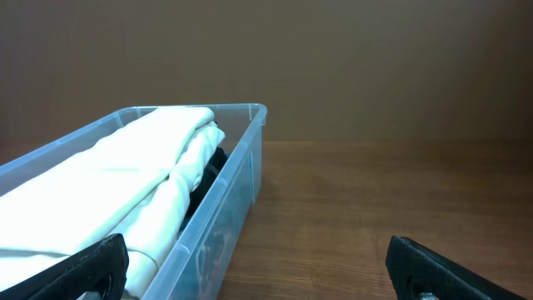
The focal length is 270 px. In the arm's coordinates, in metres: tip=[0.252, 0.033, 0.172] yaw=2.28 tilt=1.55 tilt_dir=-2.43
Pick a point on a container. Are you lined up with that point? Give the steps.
Container: at (189, 276)
Where the gripper would land if it went straight down: below the image
Gap right in the image ≈ -0.055 m
Gap up in the image ≈ 0.054 m
Image right, in the arm's axes = (cos(yaw), sin(yaw)) = (cos(2.28), sin(2.28)) = (-0.651, 0.759)
Image up, in the arm's axes = (-sin(yaw), cos(yaw)) = (-0.759, -0.651)
Move = gap right × image right + gap up × image up = -0.055 × (-0.651, 0.759) + 0.054 × (-0.759, -0.651) = (-0.005, -0.077) m
Target = tip + move = (0.252, 0.033) + (-0.005, -0.077) = (0.247, -0.044) m
Length of the move = √((-0.005)² + (-0.077)²) = 0.077 m
Lined up (within 0.02 m)? 0.077 ≥ 0.02, so no
